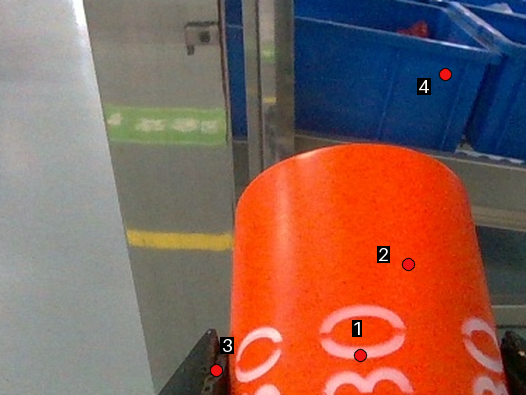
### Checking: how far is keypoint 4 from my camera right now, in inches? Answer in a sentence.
Keypoint 4 has a depth from the camera of 31 inches.

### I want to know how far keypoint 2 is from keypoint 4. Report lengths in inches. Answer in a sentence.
The real-world distance between keypoint 2 and keypoint 4 is approximately 31 inches.

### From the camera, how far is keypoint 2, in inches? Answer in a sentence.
The distance between the camera and keypoint 2 comes out to 3 inches.

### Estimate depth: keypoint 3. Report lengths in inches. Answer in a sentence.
Keypoint 3 lies at roughly 3 inches from the camera.

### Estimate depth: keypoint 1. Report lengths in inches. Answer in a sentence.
The camera is separated from keypoint 1 by 3 inches.

